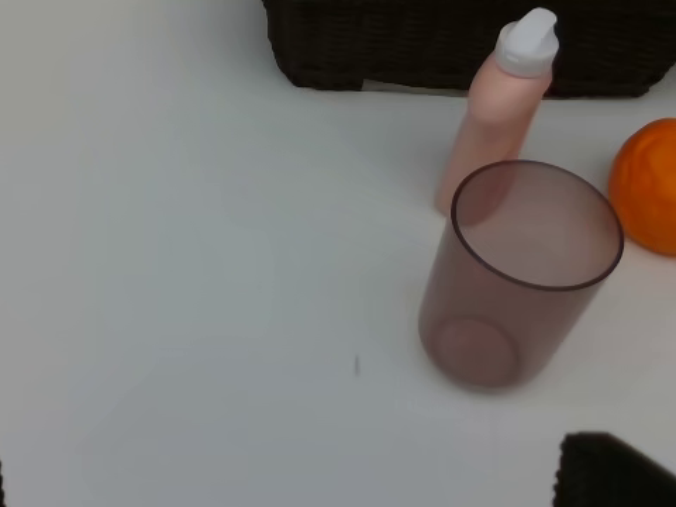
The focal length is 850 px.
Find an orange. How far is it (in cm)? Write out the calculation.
Pixel: (652, 188)
Edge pixels: (653, 121), (653, 251)
Size in the image = 251 - 121 = 130 px
Physical size ≈ 6.9 cm
Depth = focal length · physical size / size in the image = 850 · 6.9 / 130 = 45.1 cm
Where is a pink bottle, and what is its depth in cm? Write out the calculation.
Pixel: (509, 86)
Edge pixels: (467, 99), (528, 126)
Size in the image = √((528 - 467)² + (126 - 99)²) = 67 px
Physical size ≈ 3.4 cm
Depth = focal length · physical size / size in the image = 850 · 3.4 / 67 = 43.1 cm
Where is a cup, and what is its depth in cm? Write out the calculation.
Pixel: (531, 245)
Edge pixels: (437, 366), (574, 175)
Size in the image = √((574 - 437)² + (366 - 175)²) = 235 px
Physical size ≈ 10.8 cm
Depth = focal length · physical size / size in the image = 850 · 10.8 / 235 = 39.1 cm
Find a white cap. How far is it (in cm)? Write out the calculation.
Pixel: (527, 41)
Edge pixels: (527, 14), (527, 76)
Size in the image = 76 - 14 = 62 px
Physical size ≈ 2.9 cm
Depth = focal length · physical size / size in the image = 850 · 2.9 / 62 = 39.8 cm
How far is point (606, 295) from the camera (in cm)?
45.0
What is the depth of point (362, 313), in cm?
43.5
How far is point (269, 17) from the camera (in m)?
0.50
